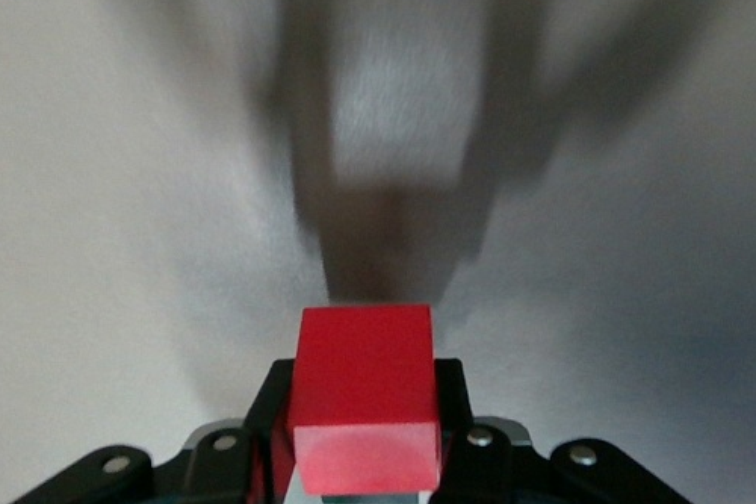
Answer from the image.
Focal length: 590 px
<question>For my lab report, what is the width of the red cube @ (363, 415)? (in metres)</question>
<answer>Approximately 0.033 m</answer>
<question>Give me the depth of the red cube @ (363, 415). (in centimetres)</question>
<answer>Approximately 12.8 cm</answer>
